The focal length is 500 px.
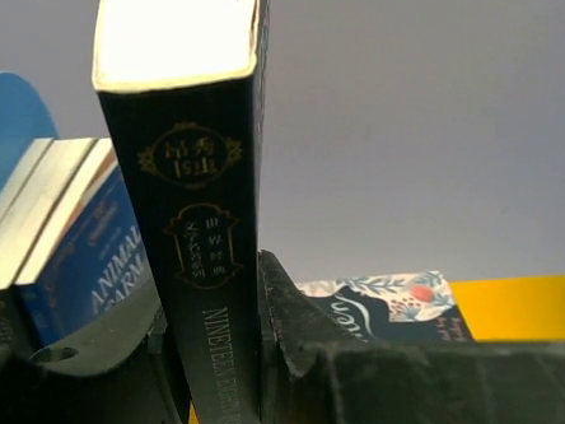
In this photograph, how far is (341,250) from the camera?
817 mm

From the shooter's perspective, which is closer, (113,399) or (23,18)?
(113,399)

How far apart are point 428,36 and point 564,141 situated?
0.295m

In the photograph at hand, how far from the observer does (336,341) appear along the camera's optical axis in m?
0.080

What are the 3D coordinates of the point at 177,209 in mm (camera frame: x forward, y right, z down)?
(68, -15, 0)

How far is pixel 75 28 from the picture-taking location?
55.3 cm

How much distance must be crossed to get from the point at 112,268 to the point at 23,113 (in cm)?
11.3

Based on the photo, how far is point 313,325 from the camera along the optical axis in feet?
0.286

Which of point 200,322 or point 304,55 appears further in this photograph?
point 304,55

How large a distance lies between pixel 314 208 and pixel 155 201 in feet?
2.284

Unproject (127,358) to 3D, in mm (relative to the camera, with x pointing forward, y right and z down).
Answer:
(70, -22, 21)

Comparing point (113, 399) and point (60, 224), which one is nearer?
point (113, 399)

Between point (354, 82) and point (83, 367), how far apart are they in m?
0.631

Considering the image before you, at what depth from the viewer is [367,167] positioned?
73.2 centimetres

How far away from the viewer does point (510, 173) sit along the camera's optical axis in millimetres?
782

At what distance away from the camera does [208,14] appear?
0.060 m

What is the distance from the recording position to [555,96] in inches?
28.15
